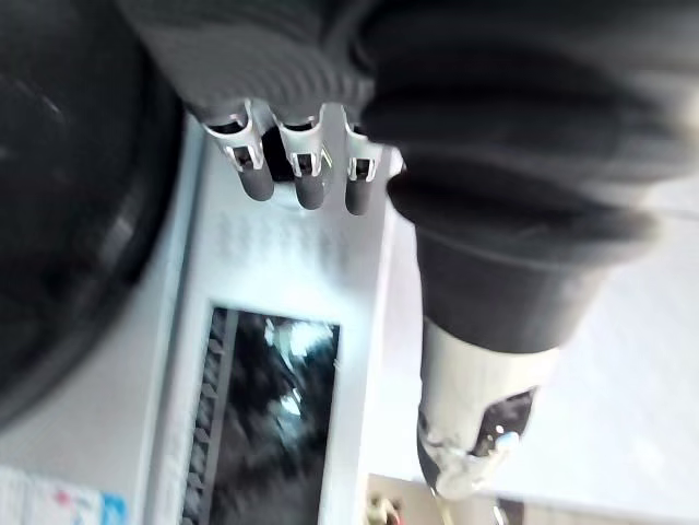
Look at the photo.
How far does the point at (530, 105) lie from the point of view of this shot?
a: 0.090 m b: 0.048 m c: 0.168 m
b
By what amount is the point at (139, 209) deeper than the point at (423, 177)?
a: 0.036 m b: 0.066 m c: 0.122 m
c
Depth of the point at (222, 380) from the viewer?
a: 0.176 m b: 0.264 m c: 0.594 m d: 0.396 m
a
Let me know the depth of the point at (68, 267).
a: 0.182 m b: 0.114 m c: 0.291 m d: 0.465 m
a
Could you work out the distance between the point at (68, 267) and the point at (530, 105)?
a: 0.230 m b: 0.107 m c: 0.157 m
a
Checking: how far is the point at (72, 27) from my camera right now?
a: 0.187 m b: 0.389 m
a
Work out how far the point at (222, 380) is from the point at (423, 177).
a: 0.103 m b: 0.160 m c: 0.386 m d: 0.248 m
b
